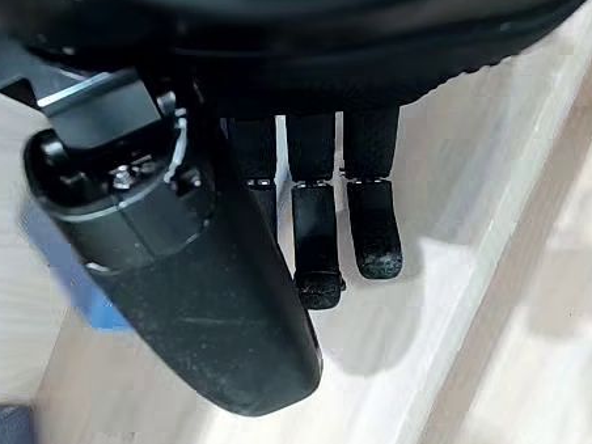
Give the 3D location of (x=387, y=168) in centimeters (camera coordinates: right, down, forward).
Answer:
(3.1, -1.9, 13.9)

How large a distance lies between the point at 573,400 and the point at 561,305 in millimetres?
88

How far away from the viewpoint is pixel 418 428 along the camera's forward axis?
0.15 metres

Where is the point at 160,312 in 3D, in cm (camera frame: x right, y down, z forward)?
(-2.4, 1.6, 6.7)

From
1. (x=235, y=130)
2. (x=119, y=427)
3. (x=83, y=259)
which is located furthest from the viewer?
(x=119, y=427)

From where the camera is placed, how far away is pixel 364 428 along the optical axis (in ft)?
0.50

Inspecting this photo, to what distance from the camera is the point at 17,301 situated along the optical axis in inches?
15.78

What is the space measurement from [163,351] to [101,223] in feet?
0.10

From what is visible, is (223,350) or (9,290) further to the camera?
(9,290)

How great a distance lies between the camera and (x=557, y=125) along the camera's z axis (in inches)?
5.66

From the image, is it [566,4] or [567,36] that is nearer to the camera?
[566,4]

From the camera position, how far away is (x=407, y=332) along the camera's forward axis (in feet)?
0.50

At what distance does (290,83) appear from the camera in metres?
0.06

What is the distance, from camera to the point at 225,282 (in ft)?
0.22

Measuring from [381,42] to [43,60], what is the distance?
4.5 cm

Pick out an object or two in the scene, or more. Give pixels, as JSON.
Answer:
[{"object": "blue folder", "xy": [83, 288]}]

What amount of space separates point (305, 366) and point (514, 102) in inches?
4.70

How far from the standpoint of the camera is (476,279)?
14.6 cm
